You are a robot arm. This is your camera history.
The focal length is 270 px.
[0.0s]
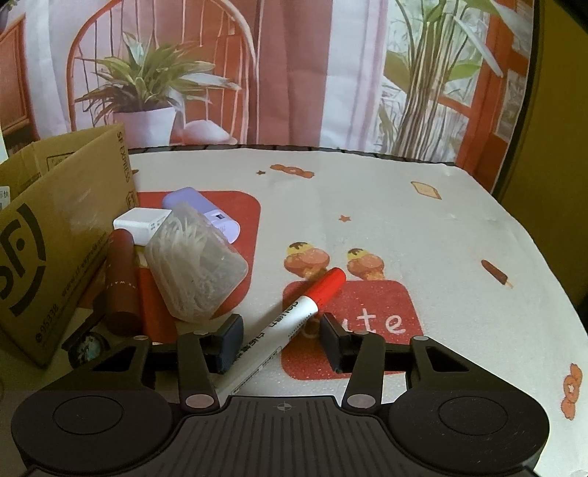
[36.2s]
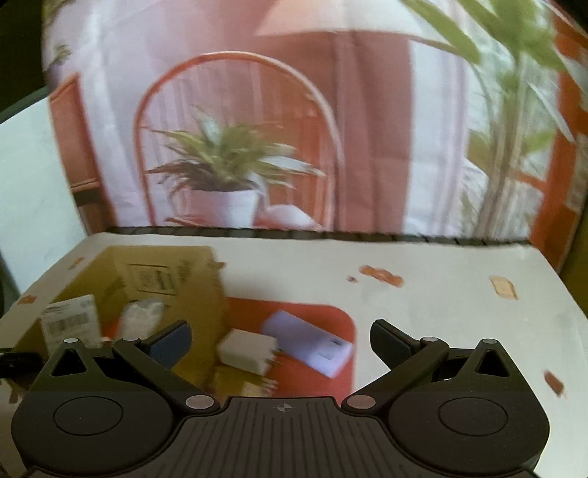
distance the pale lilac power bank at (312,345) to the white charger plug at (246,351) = 6.2 cm
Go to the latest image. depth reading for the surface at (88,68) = 38.2 cm
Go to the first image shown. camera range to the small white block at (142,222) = 21.1 cm
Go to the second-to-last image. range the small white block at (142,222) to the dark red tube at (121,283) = 7.6 cm
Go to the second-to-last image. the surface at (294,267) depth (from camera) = 21.4 cm
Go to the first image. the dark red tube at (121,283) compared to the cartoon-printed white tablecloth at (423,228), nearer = the dark red tube
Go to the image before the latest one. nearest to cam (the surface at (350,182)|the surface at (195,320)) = the surface at (195,320)
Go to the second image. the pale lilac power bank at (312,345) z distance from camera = 24.6 cm
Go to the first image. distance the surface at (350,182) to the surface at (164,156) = 29.7 cm
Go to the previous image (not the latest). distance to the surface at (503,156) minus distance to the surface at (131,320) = 24.5 cm
